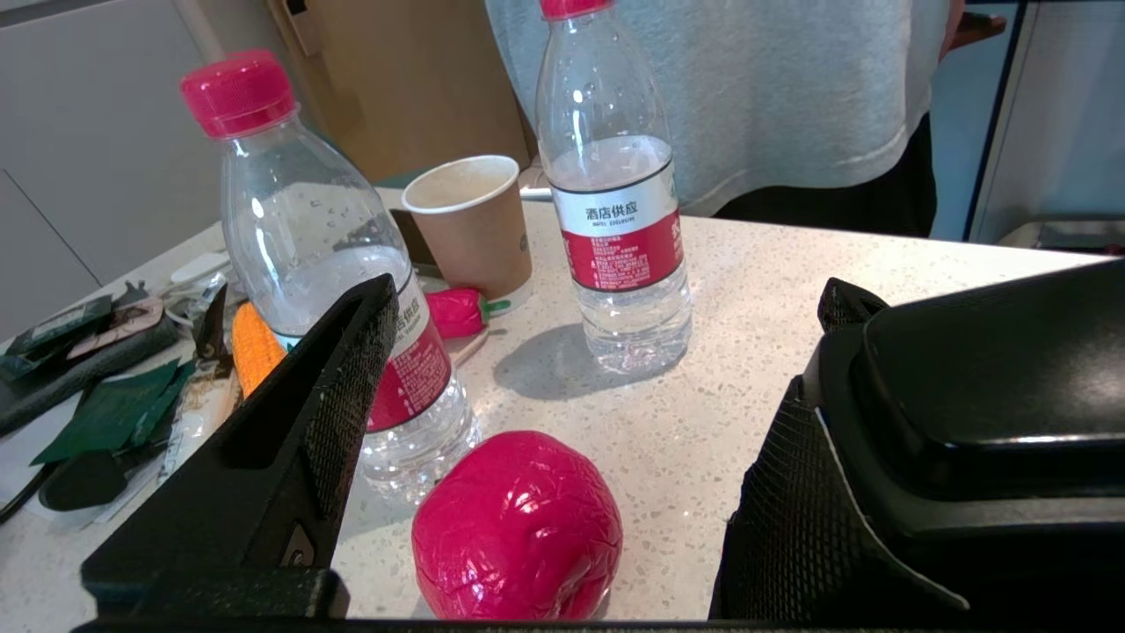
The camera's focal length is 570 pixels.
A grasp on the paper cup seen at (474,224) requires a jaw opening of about 0.067 meters.
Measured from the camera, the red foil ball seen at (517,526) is 0.194 meters away.
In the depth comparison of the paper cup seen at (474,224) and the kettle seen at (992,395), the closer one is the kettle.
